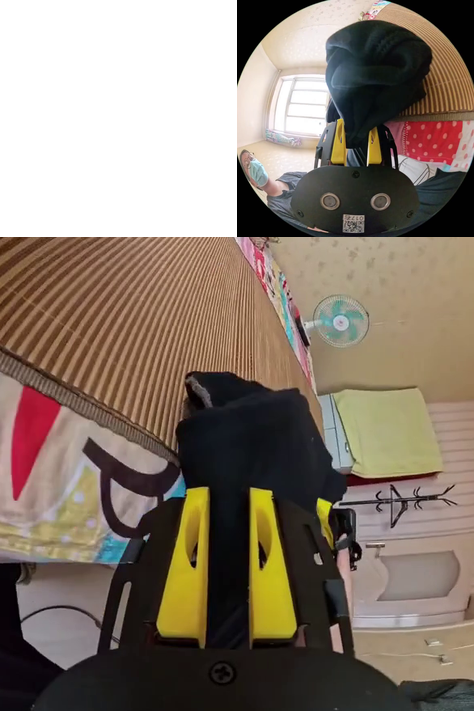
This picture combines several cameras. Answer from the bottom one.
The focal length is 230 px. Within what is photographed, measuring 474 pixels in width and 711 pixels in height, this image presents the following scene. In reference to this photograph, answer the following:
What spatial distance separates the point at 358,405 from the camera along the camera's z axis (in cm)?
248.0

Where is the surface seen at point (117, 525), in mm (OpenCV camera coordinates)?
(-103, 43, 177)

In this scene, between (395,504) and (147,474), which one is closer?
(147,474)

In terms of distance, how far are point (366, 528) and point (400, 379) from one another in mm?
1871

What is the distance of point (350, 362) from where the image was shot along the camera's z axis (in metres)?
2.154

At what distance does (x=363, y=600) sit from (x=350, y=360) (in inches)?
109.33

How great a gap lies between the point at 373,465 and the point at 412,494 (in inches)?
26.05

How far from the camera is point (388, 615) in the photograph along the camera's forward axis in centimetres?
206.6

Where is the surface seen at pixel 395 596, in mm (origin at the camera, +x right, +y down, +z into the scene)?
(1928, 1415, 2089)

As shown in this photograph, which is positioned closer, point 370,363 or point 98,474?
point 98,474

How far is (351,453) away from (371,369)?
101.6cm

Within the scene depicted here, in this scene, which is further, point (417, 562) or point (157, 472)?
point (417, 562)

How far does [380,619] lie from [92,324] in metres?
3.302

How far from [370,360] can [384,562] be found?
2.302 m

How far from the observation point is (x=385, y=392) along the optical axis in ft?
7.925

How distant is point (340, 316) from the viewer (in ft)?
4.595

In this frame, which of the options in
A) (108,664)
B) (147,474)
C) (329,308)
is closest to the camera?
(108,664)

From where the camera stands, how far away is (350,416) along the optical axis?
247.2 cm

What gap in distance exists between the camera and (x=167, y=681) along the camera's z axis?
1.51 inches

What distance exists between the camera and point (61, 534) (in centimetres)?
13.3

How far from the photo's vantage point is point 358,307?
1.307m

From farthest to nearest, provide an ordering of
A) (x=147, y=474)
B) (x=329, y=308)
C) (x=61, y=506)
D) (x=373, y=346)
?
(x=373, y=346), (x=329, y=308), (x=147, y=474), (x=61, y=506)

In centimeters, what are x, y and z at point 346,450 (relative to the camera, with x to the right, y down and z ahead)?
(122.4, -27.3, 239.1)
